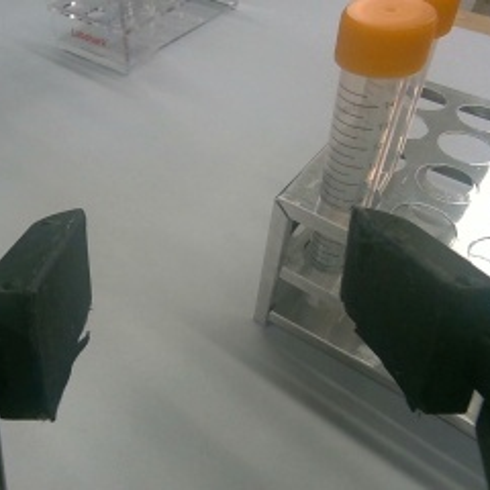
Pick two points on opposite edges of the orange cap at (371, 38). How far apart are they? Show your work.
Actual size ≈ 2.0 cm
Endpoints: (337, 38), (433, 38)
Apparent size = 433 - 337 = 96 px
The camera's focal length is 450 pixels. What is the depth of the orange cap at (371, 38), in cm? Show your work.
Distance from the camera = focal length * actual size / apparent size = 450 * 2.0 / 96 = 9.4 cm
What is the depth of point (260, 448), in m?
0.161
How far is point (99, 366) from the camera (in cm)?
18.2
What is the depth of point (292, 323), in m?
0.182
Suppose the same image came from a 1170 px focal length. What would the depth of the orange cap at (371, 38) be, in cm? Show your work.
Distance from the camera = focal length * actual size / apparent size = 1170 * 2.0 / 96 = 24.4 cm
